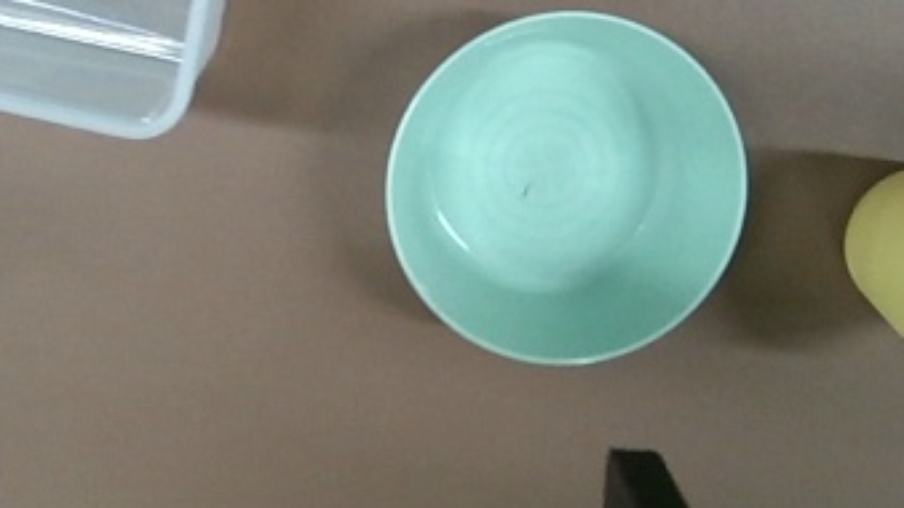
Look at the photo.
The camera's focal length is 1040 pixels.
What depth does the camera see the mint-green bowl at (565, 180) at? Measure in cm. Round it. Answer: 38 centimetres.
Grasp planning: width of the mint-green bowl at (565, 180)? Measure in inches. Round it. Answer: 5 inches.
